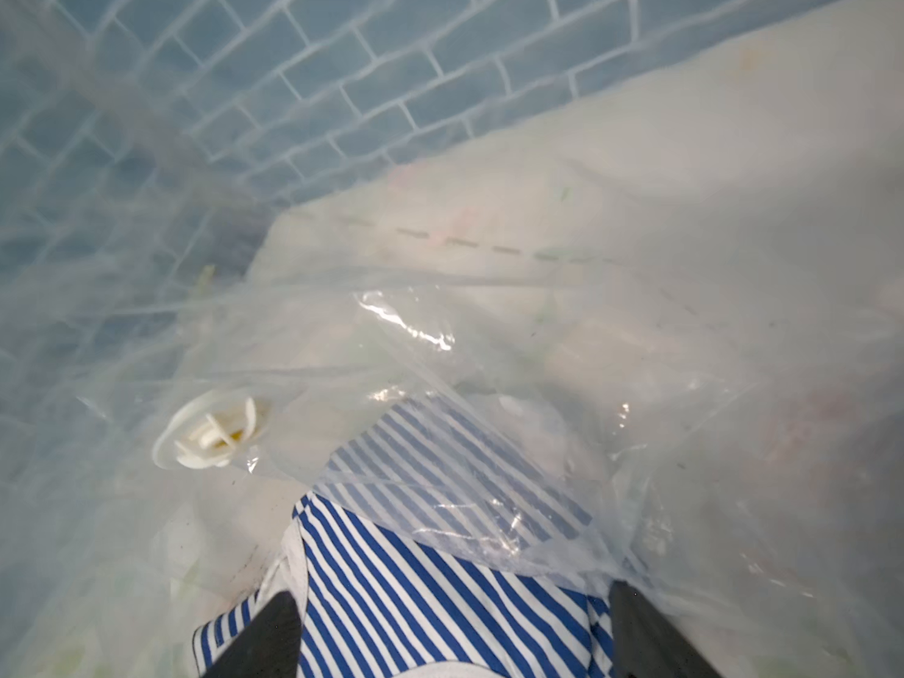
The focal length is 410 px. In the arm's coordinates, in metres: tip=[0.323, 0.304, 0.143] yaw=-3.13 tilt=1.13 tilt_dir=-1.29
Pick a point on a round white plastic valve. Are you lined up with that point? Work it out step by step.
Round white plastic valve: at (212, 425)
Where the gripper would land if lowered vertically: (589, 633)
Offset right in the picture ≈ -0.373 m
Offset up in the picture ≈ 0.188 m
Picture right, in the arm's axes = (cos(yaw), sin(yaw)) = (cos(-3.13), sin(-3.13)) = (-1.000, -0.012)
Picture up, in the arm's axes = (-sin(yaw), cos(yaw)) = (0.012, -1.000)
Move = offset right * picture right + offset up * picture up = -0.373 * (-1.000, -0.012) + 0.188 * (0.012, -1.000) = (0.375, -0.184) m
Goal = tip + move = (0.323, 0.304) + (0.375, -0.184) = (0.698, 0.120) m
Distance to move = sqrt(0.375^2 + (-0.184)^2) = 0.418 m
Lined up (within 0.02 m)? 0.418 >= 0.02, so no
